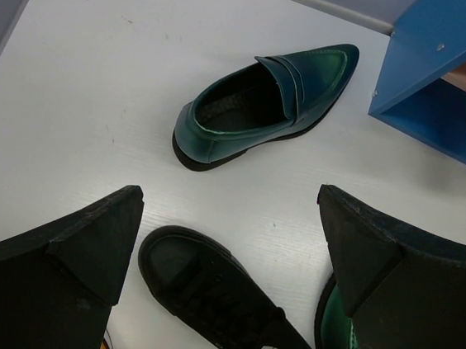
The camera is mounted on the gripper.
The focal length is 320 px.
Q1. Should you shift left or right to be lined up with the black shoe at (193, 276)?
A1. left

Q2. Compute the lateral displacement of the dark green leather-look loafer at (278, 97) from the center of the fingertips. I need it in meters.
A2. 0.049 right

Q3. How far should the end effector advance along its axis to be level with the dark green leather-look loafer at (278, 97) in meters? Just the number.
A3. 0.217

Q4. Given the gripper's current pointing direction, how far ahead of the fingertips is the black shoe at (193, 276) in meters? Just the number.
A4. 0.031

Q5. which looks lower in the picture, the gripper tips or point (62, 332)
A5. point (62, 332)

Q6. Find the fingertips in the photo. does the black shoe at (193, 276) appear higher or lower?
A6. lower

